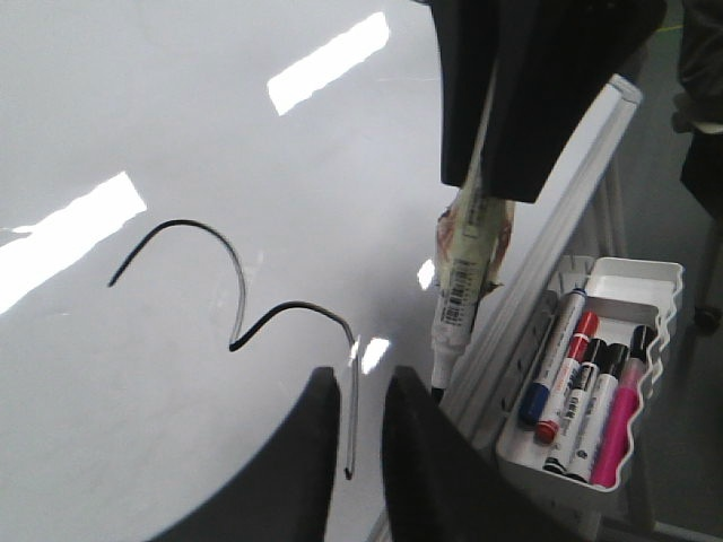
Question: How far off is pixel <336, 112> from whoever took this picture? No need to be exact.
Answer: 14 in

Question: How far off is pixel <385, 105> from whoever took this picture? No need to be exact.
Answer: 15 in

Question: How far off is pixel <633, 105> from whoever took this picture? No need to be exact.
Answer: 20 in

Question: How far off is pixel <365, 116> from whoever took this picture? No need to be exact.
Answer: 14 in

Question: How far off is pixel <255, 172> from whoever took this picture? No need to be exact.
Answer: 12 in

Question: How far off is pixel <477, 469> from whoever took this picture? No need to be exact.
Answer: 3 in

